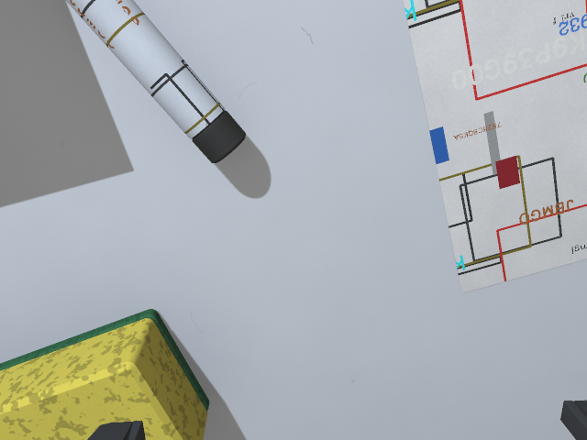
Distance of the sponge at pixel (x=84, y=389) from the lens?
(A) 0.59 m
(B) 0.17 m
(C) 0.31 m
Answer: B
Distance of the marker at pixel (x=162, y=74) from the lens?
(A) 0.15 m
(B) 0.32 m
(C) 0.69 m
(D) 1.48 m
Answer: A
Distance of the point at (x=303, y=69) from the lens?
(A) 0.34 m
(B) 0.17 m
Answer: B
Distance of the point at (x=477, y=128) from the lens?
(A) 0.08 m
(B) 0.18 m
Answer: B
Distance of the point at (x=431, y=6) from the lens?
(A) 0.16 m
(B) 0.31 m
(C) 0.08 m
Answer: A
